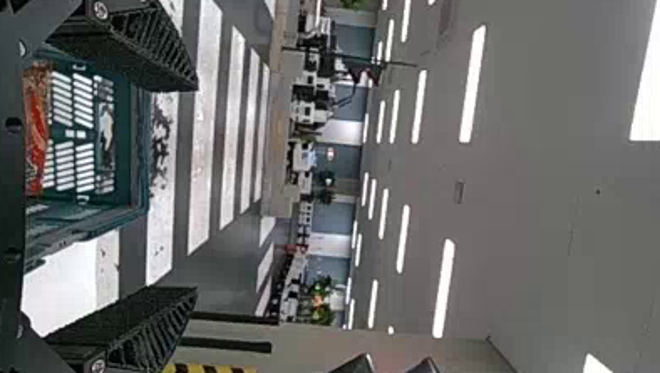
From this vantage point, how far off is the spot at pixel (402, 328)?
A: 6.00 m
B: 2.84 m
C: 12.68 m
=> A
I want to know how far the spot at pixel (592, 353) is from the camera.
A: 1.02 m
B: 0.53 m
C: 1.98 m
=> C
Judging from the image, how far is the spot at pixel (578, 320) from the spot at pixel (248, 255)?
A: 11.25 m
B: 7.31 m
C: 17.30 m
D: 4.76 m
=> D
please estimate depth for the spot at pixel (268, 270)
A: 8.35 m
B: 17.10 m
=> A
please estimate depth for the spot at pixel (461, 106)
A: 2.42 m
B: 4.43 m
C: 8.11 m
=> B
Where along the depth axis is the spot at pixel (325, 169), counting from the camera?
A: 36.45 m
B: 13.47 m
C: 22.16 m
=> B
